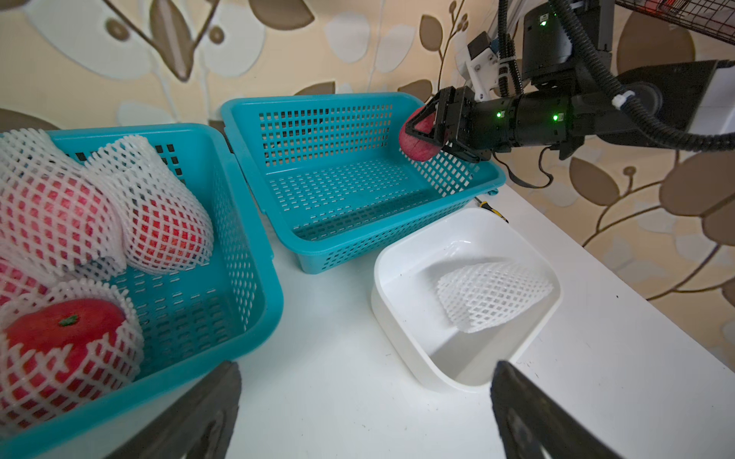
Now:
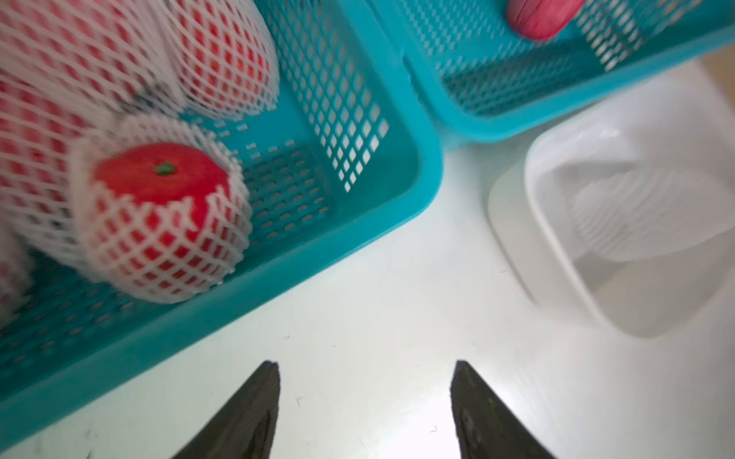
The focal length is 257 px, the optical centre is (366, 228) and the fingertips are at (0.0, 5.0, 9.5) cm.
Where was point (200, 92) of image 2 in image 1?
[141, 259]
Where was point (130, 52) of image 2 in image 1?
[88, 241]
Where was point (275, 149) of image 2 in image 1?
[196, 296]
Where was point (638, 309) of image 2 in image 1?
[484, 367]
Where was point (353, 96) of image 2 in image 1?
[242, 255]
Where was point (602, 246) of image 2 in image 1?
[460, 323]
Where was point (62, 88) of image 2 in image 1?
[28, 263]
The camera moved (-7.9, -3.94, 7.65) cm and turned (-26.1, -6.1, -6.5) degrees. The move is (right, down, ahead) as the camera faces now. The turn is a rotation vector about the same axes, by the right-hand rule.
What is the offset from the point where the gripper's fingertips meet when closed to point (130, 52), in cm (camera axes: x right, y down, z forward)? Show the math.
In image 1: (88, 241)
Lens distortion: small, but non-square pixels can throw off triangulation
Estimated depth ≈ 13.4 cm
Right of the camera ≈ -12.4 cm
Down from the camera ≈ -8.6 cm
Offset = (right, down, depth) - fingertips = (-12.4, -8.6, 13.4) - (0.0, 5.0, 9.5) = (-12.4, -13.6, 3.9) cm
Between the fingers? no
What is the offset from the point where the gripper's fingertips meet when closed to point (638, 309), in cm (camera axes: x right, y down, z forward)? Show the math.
In image 1: (484, 367)
Lens distortion: small
Corrected for the turn = (484, 367) rotated by (26.1, 6.1, 6.5) degrees = (491, 254)
Disparity in x = 491 - 638 = -147 px
Pixels from centre = 491 - 366 = 125 px
Depth = (focal length · move right - pixels from centre · move ahead) / disparity = (257 · (-7.9) - 125 · 7.65) / (-147) = (-2030.3 - 956.25) / (-147) = -2986.55 / (-147) = 20.3 cm
Right of the camera ≈ 21.6 cm
Down from the camera ≈ 6.0 cm
Offset = (right, down, depth) - fingertips = (21.6, 6.0, 20.3) - (0.0, 5.0, 9.5) = (21.6, 1.0, 10.8) cm
Between the fingers? no
